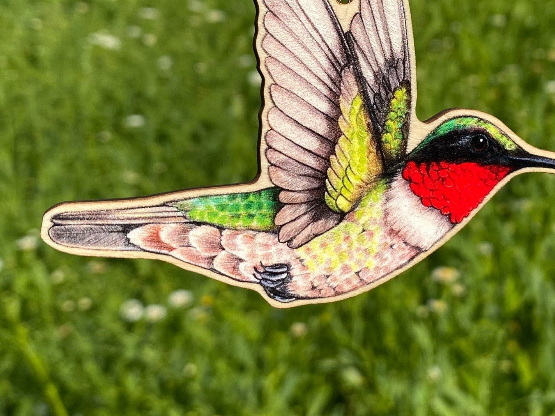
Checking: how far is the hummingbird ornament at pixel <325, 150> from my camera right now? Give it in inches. 5.6 in
